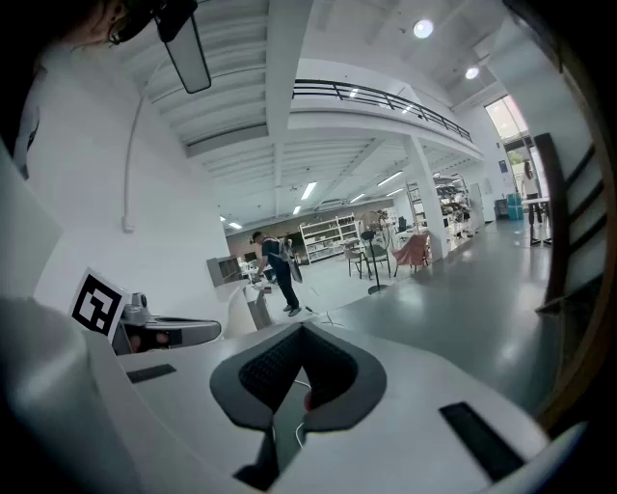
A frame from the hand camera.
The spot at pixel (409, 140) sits 194.1 cm from the camera.
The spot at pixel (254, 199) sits 379.5 cm from the camera.
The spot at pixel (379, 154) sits 291.7 cm from the camera.
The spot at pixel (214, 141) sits 137.2 cm from the camera.
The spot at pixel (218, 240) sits 207.6 cm from the camera.
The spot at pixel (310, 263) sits 475.0 cm from the camera.
